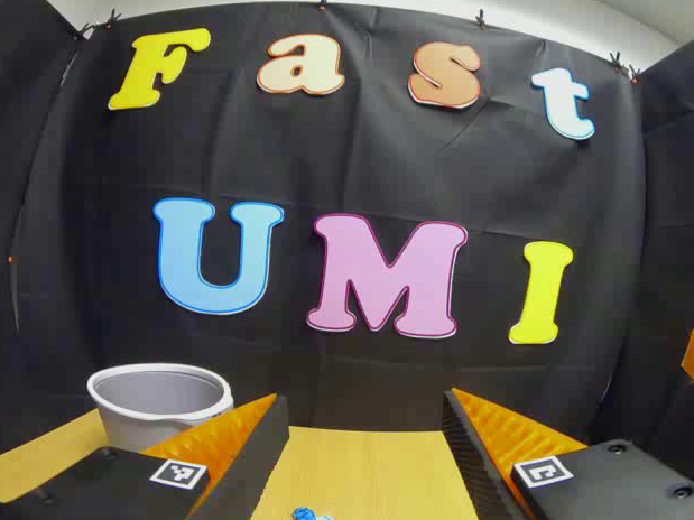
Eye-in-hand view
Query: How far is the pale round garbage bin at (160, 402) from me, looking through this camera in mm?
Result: around 517 mm
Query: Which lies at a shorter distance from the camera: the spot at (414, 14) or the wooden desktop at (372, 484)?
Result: the wooden desktop at (372, 484)
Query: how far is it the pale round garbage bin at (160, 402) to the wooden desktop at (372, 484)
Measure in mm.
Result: around 416 mm
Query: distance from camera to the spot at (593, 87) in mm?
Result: around 750 mm
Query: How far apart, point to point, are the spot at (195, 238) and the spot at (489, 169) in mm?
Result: around 692 mm
